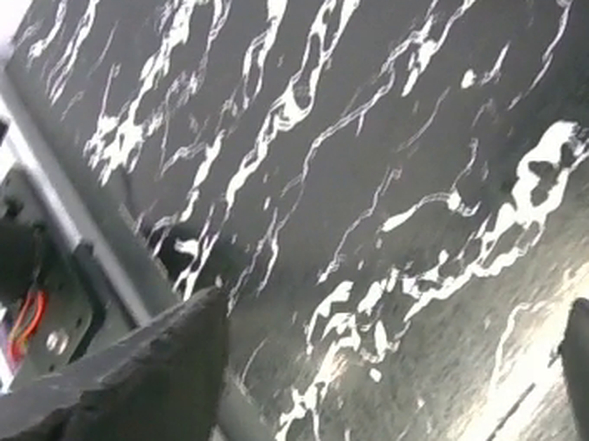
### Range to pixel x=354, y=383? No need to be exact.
Around 314 millimeters

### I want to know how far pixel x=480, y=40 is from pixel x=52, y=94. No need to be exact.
Around 404 millimeters

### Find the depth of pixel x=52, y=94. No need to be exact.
Around 593 millimeters

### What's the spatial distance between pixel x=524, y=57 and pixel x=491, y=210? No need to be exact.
Around 69 millimeters

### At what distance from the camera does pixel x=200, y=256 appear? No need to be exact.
Around 412 millimeters

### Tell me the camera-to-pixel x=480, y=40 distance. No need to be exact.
Around 305 millimeters

